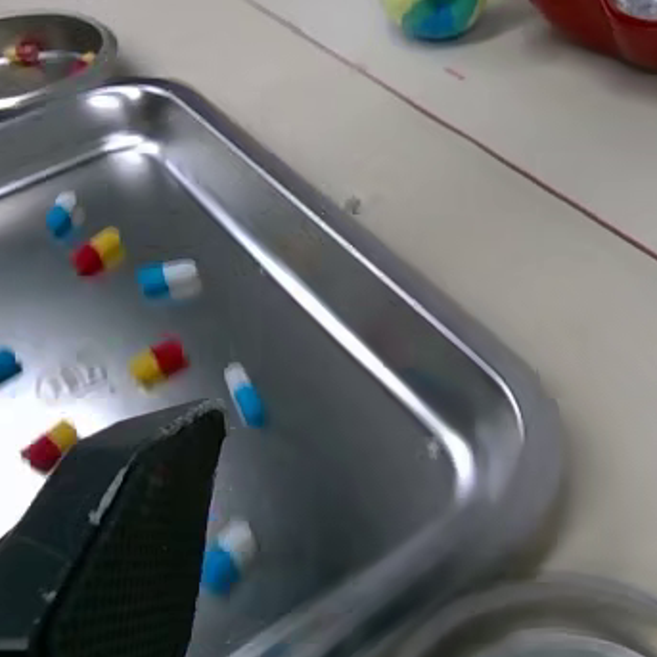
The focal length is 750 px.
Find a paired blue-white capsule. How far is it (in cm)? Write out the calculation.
Location: (228, 558)
Edges: (207, 589), (248, 527)
Apparent size = sqrt((248 - 207)**2 + (589 - 527)**2) = 74 px
Real size ~ 2.1 cm
Distance = focal length * real size / apparent size = 750 * 2.1 / 74 = 21.3 cm
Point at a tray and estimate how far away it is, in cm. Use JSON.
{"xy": [399, 472], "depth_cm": 22.8}
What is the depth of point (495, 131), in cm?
34.7
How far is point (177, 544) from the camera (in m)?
0.08
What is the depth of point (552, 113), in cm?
35.5
